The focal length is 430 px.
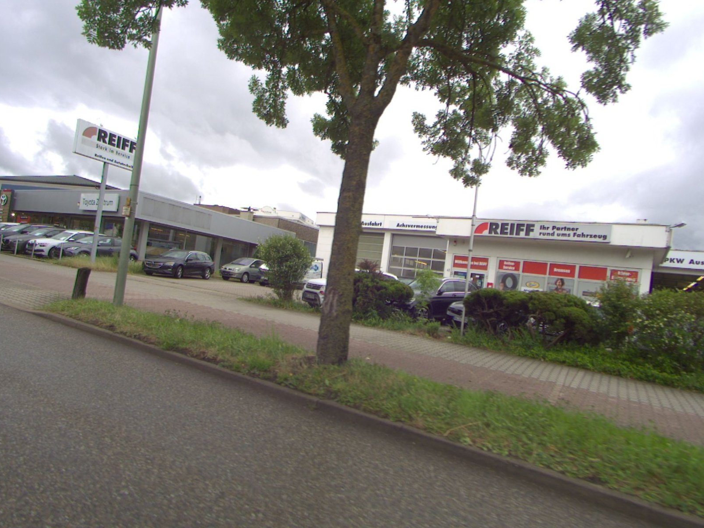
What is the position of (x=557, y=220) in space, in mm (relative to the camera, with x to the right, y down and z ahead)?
(9234, -1862, 19731)

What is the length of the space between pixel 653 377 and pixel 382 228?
21.1 meters

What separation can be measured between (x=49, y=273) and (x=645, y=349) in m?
18.5

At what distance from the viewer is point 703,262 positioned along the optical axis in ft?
71.6

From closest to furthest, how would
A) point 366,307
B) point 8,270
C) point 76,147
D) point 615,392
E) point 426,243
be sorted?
point 615,392
point 366,307
point 8,270
point 76,147
point 426,243

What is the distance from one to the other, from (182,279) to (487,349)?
1693 centimetres

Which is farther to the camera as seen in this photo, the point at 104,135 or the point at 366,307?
the point at 104,135

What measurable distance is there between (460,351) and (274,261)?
684 centimetres

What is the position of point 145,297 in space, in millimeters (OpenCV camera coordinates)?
(-5787, 891, 12050)

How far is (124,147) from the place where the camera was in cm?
2074

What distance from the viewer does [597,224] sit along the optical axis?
61.7 ft

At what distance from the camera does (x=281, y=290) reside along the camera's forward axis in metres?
14.1

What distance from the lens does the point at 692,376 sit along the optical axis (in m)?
8.59

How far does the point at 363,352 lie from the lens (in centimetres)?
802

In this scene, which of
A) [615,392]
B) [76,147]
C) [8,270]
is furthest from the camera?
[76,147]

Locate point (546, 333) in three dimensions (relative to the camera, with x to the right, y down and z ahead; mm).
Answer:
(4693, 1625, 10540)

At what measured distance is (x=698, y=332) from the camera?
29.1 feet

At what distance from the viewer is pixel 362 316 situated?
12.8 metres

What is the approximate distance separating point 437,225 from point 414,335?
1224 cm

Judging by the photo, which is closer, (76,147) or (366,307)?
(366,307)

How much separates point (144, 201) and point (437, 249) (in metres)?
17.8

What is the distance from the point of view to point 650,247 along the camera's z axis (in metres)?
17.7

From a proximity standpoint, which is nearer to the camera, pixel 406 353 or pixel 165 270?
pixel 406 353
